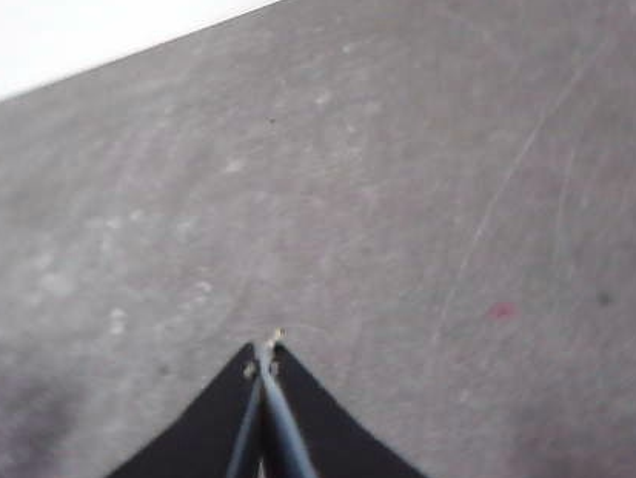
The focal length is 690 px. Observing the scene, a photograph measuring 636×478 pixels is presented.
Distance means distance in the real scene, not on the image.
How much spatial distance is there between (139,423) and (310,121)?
25.8cm

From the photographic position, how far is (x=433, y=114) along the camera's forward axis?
1.437 ft

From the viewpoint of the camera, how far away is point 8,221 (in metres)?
0.539

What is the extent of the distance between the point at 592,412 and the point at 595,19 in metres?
0.308

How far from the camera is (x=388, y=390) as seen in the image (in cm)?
28.0

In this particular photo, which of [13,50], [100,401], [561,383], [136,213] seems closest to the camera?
[561,383]

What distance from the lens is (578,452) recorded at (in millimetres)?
236

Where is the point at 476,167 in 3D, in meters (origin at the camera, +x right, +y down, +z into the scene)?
(0.084, -0.038, 0.378)

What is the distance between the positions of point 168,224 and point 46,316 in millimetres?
94

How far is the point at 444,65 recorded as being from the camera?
0.488 metres

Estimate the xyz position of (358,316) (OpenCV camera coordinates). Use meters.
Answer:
(0.018, 0.035, 0.319)

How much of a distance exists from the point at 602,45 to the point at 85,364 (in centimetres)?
35.4

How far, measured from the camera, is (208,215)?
17.25 inches

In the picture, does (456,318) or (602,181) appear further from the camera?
(602,181)

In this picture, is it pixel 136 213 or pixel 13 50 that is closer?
pixel 136 213

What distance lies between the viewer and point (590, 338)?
0.269 meters

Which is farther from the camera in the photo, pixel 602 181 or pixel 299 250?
pixel 299 250

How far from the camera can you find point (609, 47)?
16.92 inches

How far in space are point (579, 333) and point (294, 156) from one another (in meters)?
0.236

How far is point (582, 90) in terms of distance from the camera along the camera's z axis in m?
0.403

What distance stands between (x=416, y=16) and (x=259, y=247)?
0.288 meters

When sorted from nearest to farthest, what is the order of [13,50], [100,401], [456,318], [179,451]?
[179,451] → [456,318] → [100,401] → [13,50]

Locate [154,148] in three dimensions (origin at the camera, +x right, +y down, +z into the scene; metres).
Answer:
(-0.132, -0.073, 0.553)
